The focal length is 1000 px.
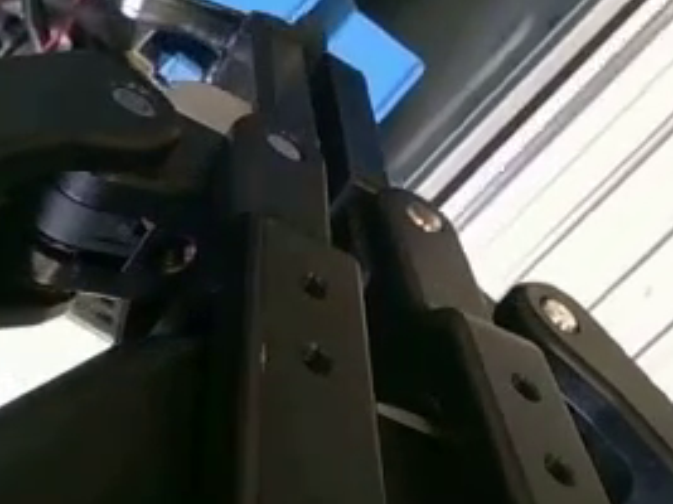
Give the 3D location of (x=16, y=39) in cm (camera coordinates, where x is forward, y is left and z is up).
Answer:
(29.0, 9.6, 6.4)

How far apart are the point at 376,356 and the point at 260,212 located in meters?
0.021

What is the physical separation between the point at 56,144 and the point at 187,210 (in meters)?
0.019

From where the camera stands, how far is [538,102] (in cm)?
22.0

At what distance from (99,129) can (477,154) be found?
13.5 cm

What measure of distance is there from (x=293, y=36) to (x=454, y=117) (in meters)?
0.087

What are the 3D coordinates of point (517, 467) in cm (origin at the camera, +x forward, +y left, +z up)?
(8.6, -1.5, -1.7)

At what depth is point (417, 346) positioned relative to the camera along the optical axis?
106 mm

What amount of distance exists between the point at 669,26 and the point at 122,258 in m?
0.329

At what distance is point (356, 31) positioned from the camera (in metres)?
0.217

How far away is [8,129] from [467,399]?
50mm

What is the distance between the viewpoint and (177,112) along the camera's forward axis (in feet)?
0.396

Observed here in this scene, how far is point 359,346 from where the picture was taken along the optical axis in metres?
0.091

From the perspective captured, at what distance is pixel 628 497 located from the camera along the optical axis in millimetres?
111

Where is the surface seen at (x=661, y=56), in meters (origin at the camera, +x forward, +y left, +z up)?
(0.395, -0.127, 0.077)

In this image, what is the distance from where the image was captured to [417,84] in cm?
25.4

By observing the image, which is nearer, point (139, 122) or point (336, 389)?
point (336, 389)

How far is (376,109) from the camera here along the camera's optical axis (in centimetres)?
22.7

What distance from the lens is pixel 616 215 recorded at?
433 mm
